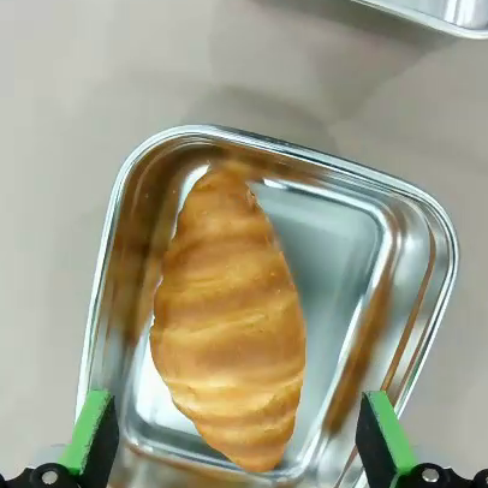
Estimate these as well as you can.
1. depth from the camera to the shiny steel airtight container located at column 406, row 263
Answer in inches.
7.0 inches.
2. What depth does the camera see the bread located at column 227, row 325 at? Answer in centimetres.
16.9 centimetres.
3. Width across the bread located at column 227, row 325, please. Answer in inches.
2.5 inches.
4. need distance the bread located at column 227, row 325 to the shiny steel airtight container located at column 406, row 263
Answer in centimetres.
8.0 centimetres.
